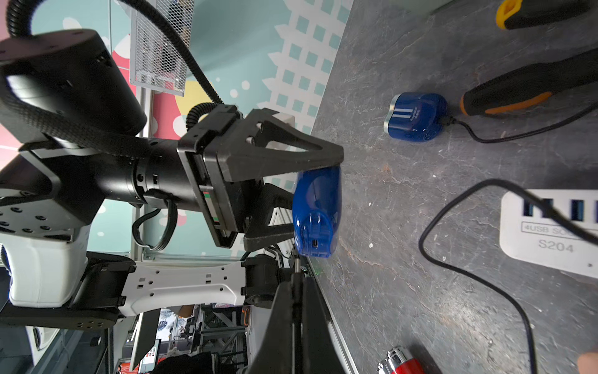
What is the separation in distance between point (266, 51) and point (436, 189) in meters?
0.500

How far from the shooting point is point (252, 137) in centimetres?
14.2

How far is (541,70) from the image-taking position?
0.160m

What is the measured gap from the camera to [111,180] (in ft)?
0.579

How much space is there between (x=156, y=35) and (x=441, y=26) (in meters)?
0.440

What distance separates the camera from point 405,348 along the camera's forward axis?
234mm

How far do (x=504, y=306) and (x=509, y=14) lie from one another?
0.766ft

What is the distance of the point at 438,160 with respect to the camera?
0.247m

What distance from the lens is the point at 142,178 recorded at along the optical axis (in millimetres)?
173

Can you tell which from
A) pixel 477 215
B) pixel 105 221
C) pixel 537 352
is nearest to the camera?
pixel 537 352

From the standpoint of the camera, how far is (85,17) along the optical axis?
0.431 m

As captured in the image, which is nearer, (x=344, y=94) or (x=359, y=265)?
(x=359, y=265)

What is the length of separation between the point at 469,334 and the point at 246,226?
0.749 feet

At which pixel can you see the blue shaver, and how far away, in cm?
(316, 207), 13.4 cm

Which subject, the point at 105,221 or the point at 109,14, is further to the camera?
the point at 105,221

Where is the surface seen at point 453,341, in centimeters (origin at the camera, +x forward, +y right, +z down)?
(20.6, 15.8, 14.7)

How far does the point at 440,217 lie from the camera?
0.771ft

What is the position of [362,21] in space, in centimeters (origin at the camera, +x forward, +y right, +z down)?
(43.6, 14.3, -31.1)
